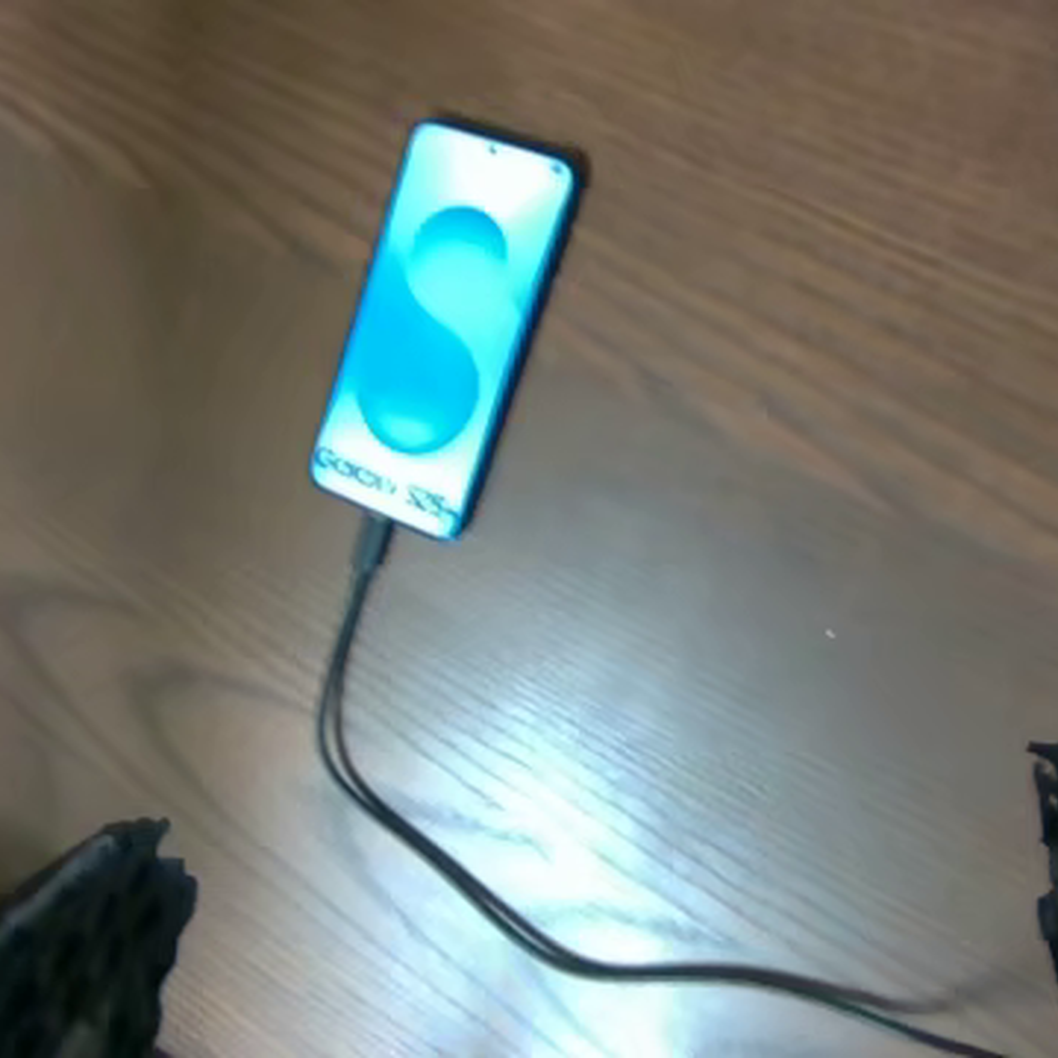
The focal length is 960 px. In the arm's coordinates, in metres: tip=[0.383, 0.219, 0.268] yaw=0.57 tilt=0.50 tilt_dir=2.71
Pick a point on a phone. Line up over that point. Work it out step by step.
Phone: at (483, 195)
Going straight down, the gripper lands at: (782, 608)
Gap right in the image ≈ -0.113 m
Gap up in the image ≈ 0.158 m
Image right, in the arm's axes = (cos(yaw), sin(yaw)) = (cos(0.57), sin(0.57)) = (0.842, 0.540)
Image up, in the arm's axes = (-sin(yaw), cos(yaw)) = (-0.540, 0.842)
Move = gap right · image right + gap up · image up = -0.113 · (0.842, 0.540) + 0.158 · (-0.540, 0.842) = (-0.180, 0.072) m
Goal = tip + move = (0.383, 0.219) + (-0.180, 0.072) = (0.203, 0.291) m
Length of the move = √((-0.180)² + 0.072²) = 0.194 m
Lined up to begin with (within 0.02 m)? 0.194 ≥ 0.02, so no
